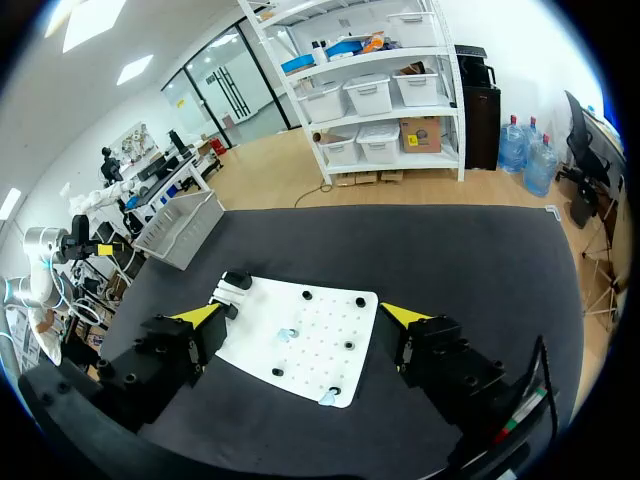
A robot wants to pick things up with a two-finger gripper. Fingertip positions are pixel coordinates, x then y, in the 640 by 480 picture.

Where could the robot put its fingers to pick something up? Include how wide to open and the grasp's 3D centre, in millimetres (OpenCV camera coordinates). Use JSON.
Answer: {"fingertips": [[230, 296], [252, 271]], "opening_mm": 61, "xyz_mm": [-118, 91, 359]}

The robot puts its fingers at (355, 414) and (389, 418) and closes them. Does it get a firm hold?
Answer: No

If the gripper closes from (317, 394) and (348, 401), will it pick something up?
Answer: Yes

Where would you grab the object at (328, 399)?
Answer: [[318, 391], [348, 398]]

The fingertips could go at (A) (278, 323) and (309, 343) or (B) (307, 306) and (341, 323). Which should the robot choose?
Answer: A

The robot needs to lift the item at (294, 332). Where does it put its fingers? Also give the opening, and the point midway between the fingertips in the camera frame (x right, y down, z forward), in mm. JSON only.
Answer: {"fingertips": [[283, 320], [299, 354]], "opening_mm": 59, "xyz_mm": [-22, 140, 260]}

